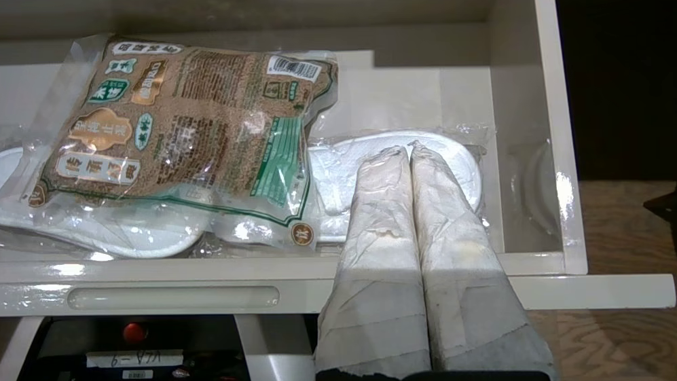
Measure the point at (60, 156) to the point at (140, 32), straight line. Measure in mm. Answer: About 178 millimeters, straight-line.
Estimate the camera's range to the point at (455, 121). Measure in mm. Answer: The camera is 455 millimeters from the point at (455, 121).
What depth would a depth sensor at the camera report for the point at (140, 32) (mm)? Answer: 515 millimeters.
How far is the point at (60, 156) from me, looking through this camera (mm)? Answer: Its depth is about 426 millimeters.
depth check: the point at (554, 125) beyond the point at (124, 324)? Answer: no
Can you measure the point at (124, 324) to the point at (65, 253) (mm)? Answer: Somewhere around 176 millimeters.
distance from camera to the point at (65, 253) (mm)? Answer: It's about 459 millimeters away.
depth from camera for the point at (281, 184)
Measure in mm. Answer: About 407 millimeters from the camera.
